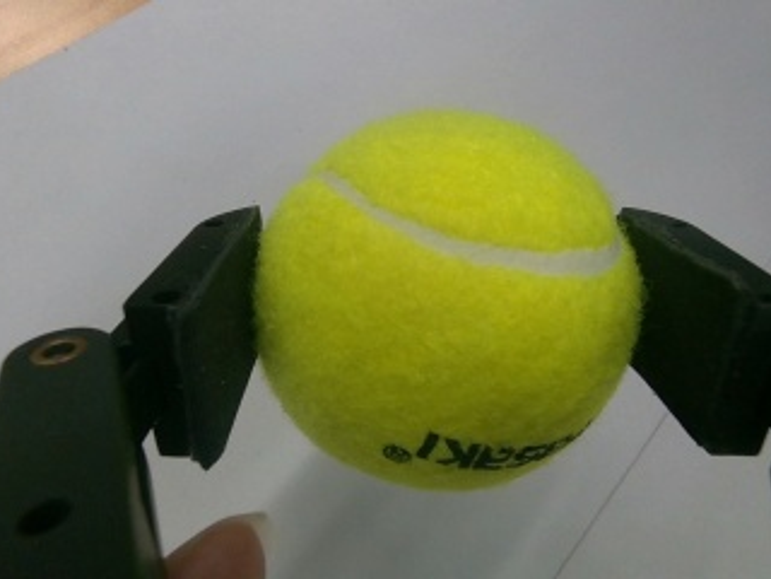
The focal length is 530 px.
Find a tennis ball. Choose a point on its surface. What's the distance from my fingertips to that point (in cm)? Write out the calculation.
Where the fingertips would meet: at (427, 267), depth ~ 10.8 cm
Tennis ball: at (449, 283), depth ~ 7.8 cm
Forward = object depth - fingertip depth = 7.8 - 10.8 = -3.0 cm
Right of the fingertips ~ 0.2 cm
Down from the fingertips ~ 0.4 cm
Distance = sqrt(forward**2 + right**2 + down**2) = sqrt((-3.0)**2 + 0.2**2 + 0.4**2) = 3.0 cm
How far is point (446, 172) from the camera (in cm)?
8.5
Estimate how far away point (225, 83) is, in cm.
23.8
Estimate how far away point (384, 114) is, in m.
0.24
